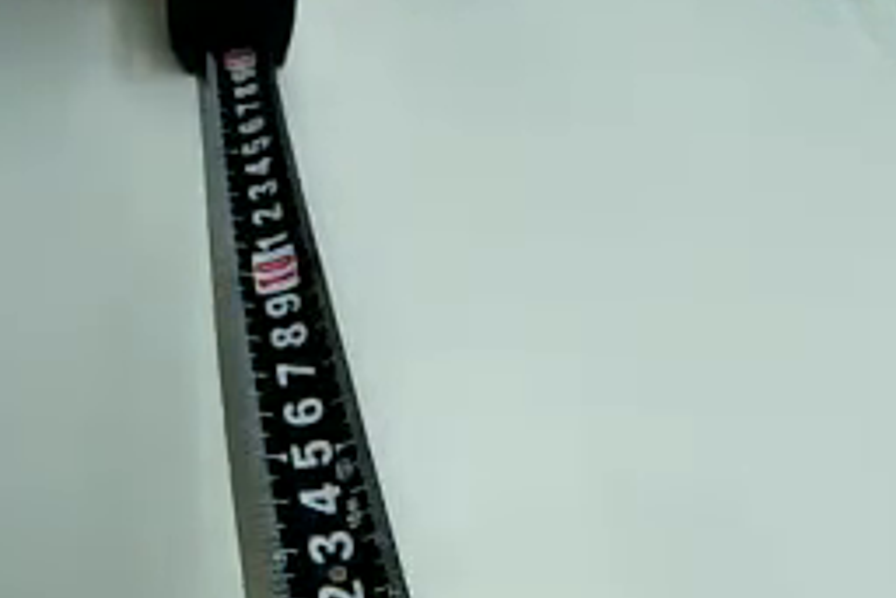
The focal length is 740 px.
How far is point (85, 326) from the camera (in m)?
0.18
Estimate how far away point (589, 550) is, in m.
0.15
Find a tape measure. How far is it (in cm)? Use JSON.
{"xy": [306, 484], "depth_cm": 14.0}
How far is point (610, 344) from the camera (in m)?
0.19
